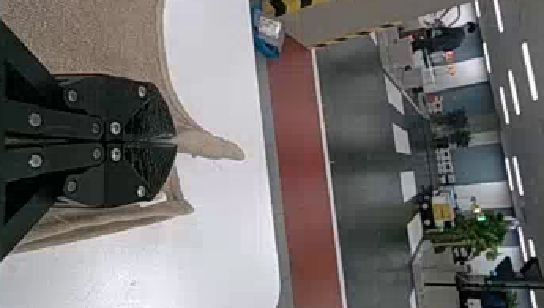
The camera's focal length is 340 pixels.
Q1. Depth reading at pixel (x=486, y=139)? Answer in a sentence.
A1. Its depth is about 12.68 meters.

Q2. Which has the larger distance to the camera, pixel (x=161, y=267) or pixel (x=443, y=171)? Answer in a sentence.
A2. I'd go with pixel (x=443, y=171).

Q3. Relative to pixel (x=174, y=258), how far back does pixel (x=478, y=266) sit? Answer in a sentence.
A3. I'd say 8.74 meters.

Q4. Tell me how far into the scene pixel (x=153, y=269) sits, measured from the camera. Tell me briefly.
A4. About 0.29 meters.

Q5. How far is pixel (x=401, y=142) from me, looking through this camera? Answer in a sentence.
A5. That's 7.04 meters.

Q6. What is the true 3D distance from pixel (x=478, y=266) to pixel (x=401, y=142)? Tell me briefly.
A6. Close to 4.80 meters.

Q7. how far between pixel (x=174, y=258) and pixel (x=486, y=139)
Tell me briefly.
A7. ~14.95 meters

